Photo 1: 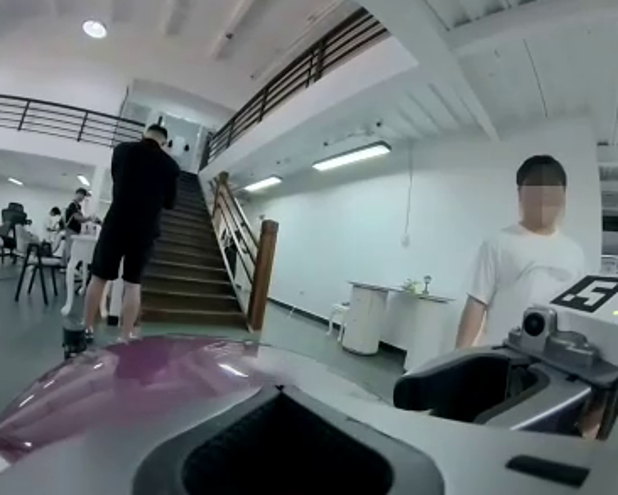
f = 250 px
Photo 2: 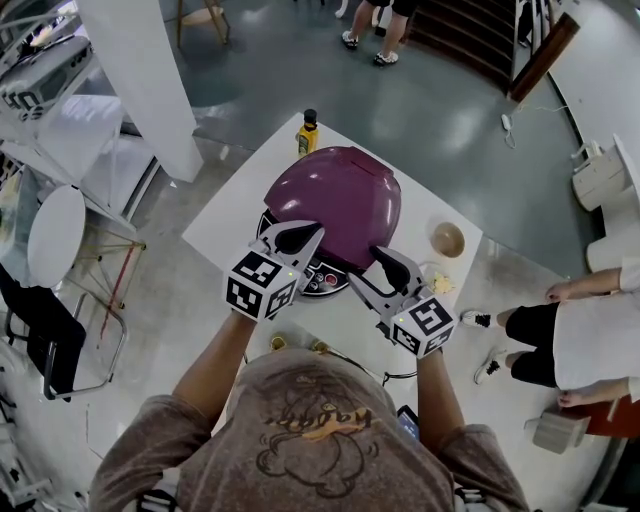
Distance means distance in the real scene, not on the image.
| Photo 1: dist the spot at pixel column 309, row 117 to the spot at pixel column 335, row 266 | 2.07 m |
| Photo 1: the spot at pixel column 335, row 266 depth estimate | 3.76 m |
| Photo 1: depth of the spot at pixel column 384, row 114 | 2.65 m |
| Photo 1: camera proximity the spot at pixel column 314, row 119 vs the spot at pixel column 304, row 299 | the spot at pixel column 314, row 119 |
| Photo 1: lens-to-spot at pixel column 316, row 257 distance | 4.07 m |
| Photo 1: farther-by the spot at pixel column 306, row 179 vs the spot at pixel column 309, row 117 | 1.99 m |
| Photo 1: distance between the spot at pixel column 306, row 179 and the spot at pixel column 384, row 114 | 2.12 m |
